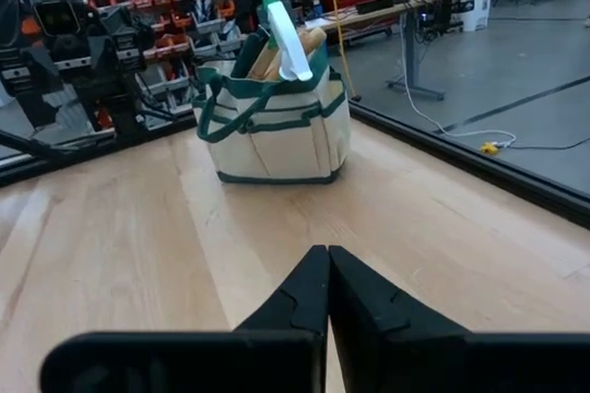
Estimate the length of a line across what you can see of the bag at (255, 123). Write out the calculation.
True size ≈ 16.5 cm
Edge pixels: (198, 129), (348, 114)
Size in the image = √((348 - 198)² + (129 - 114)²) = 151 px
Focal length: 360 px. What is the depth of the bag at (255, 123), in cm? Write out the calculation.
Depth = focal length · true size / size in the image = 360 · 16.5 / 151 = 39.3 cm
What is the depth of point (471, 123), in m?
2.442
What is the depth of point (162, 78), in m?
2.275
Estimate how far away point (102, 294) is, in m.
0.340
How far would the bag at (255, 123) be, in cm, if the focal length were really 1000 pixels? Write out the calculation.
Depth = focal length · true size / size in the image = 1000 · 16.5 / 151 = 109.3 cm
